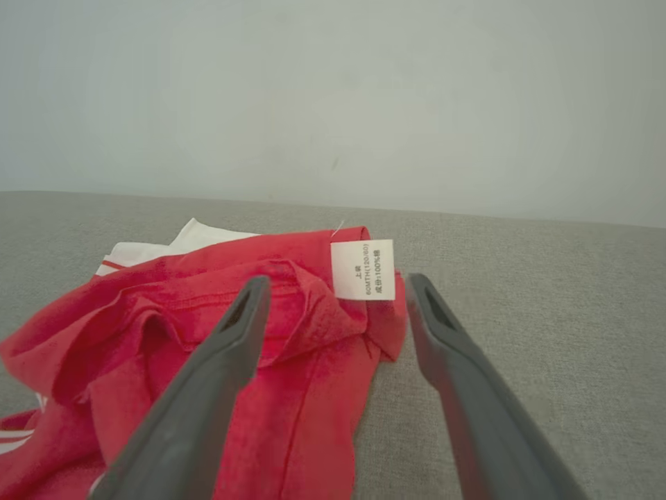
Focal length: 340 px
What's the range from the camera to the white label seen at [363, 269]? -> 0.158 metres
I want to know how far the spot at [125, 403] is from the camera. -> 0.139 metres
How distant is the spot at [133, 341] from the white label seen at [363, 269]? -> 0.112 metres
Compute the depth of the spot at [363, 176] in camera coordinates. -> 0.523 metres
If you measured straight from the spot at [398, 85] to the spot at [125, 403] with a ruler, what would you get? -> 0.449 metres
